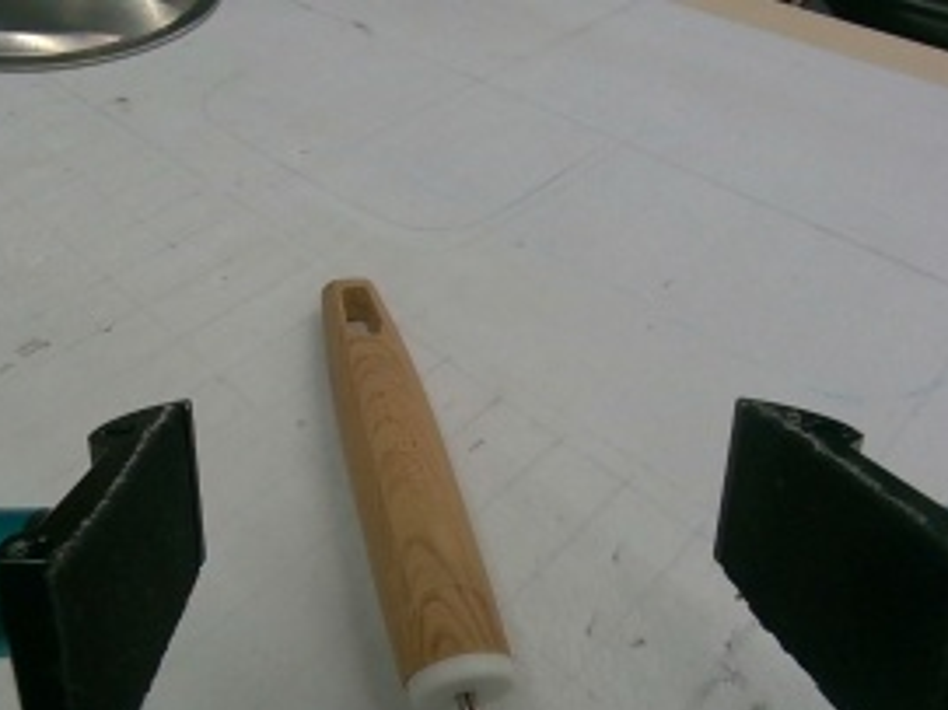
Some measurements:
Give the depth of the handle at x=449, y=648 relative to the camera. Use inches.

Somewhere near 5.3 inches.

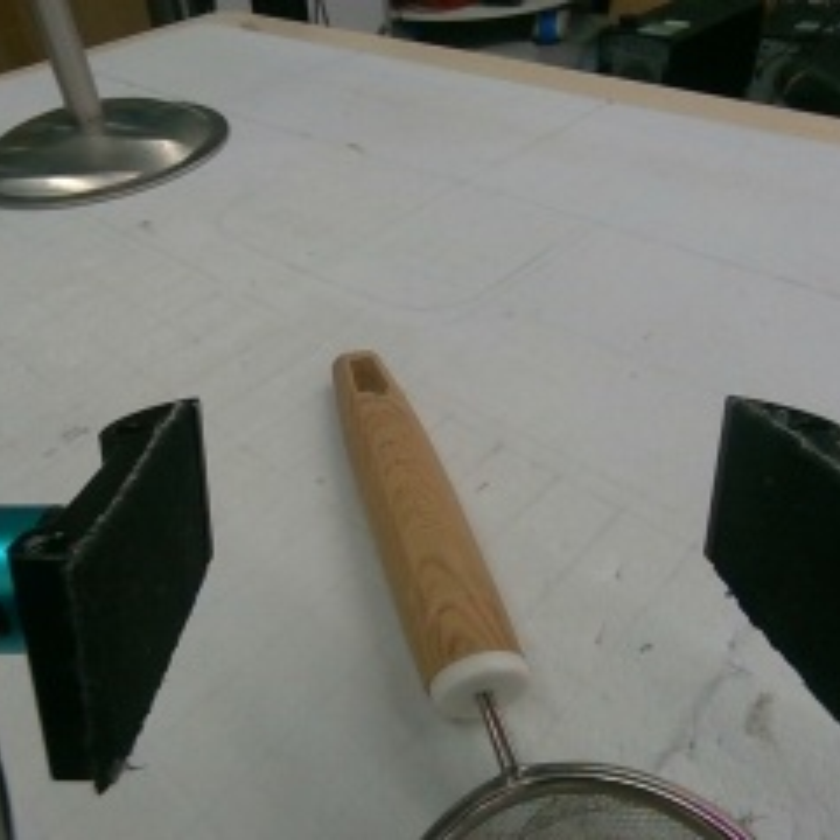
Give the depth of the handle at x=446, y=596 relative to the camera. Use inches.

Somewhere near 6.1 inches.

